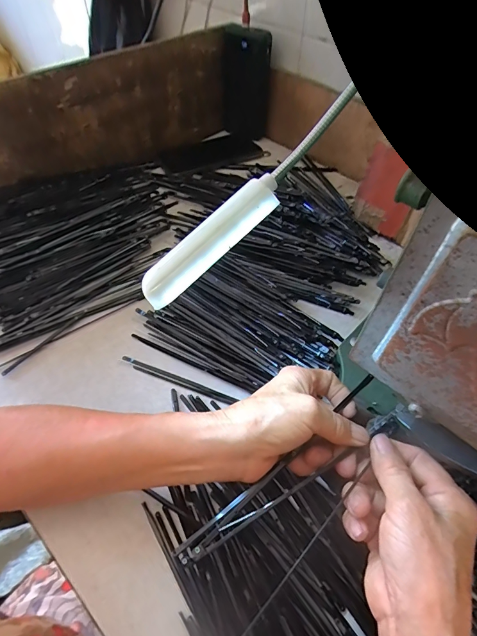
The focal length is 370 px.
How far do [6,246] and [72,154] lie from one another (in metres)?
0.170

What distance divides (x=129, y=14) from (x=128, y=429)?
77.8 centimetres

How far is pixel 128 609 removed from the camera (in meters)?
0.252

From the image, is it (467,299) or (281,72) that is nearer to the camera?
(467,299)

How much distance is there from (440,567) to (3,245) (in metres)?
0.486

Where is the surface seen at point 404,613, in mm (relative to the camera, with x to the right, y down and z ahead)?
(84, 150, 186)

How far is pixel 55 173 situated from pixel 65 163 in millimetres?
19

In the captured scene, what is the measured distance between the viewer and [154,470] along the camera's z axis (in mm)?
239

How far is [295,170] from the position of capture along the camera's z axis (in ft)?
1.936

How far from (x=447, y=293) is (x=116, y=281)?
368mm

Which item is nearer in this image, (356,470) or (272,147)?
(356,470)

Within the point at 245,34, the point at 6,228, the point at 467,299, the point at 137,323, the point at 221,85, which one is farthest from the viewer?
the point at 221,85

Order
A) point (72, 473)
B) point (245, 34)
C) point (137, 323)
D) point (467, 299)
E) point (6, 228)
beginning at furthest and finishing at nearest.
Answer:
point (245, 34), point (6, 228), point (137, 323), point (72, 473), point (467, 299)

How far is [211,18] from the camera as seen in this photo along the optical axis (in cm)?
62.0

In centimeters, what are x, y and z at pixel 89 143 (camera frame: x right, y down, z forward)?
(-20.8, -24.4, 51.1)

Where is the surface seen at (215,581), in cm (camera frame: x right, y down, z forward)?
(-1.7, 18.8, 26.2)

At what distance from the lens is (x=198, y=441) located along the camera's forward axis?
0.761 ft

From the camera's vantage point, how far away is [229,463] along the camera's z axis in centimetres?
23.4

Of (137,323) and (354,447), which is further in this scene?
(137,323)

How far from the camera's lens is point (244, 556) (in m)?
0.267

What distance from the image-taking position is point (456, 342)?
14.9 cm

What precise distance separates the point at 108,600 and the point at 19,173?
480mm

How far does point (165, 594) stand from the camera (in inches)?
10.15
